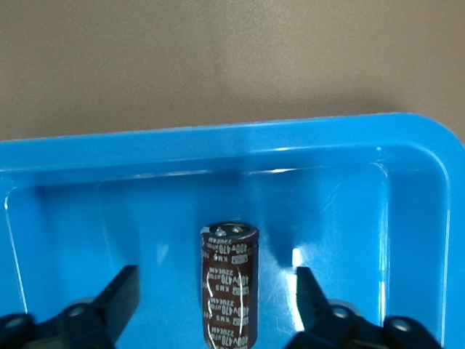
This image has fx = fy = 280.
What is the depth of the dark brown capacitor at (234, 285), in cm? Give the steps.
Actual size ≈ 2.8 cm
Endpoints: (201, 285), (257, 285)
Size in the image = 257 - 201 = 56 px
Distance from the camera = focal length · actual size / size in the image = 280 · 2.8 / 56 = 14.0 cm
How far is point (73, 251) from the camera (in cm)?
16.1
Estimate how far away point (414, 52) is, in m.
0.149
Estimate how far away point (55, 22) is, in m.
0.145
